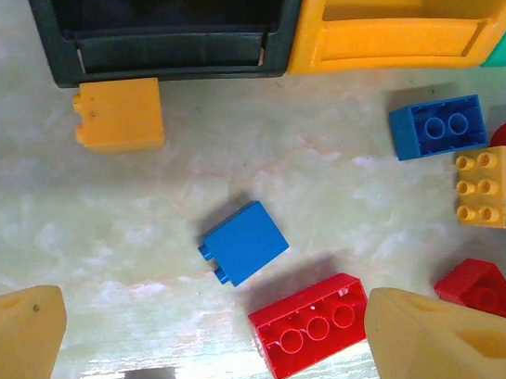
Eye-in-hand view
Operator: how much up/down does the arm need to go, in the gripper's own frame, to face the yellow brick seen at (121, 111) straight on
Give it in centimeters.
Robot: 0.9 up
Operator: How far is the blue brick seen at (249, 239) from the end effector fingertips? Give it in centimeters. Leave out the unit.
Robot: 10.8
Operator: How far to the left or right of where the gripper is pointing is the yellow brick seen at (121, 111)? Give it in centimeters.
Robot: 4.8 to the left
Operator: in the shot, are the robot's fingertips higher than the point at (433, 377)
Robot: yes
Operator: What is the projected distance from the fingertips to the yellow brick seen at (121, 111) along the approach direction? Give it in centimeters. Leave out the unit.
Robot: 10.2
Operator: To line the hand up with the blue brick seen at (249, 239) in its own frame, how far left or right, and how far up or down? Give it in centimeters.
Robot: 1.8 to the right and 5.9 down
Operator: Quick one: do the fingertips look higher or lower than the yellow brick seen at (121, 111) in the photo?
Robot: lower
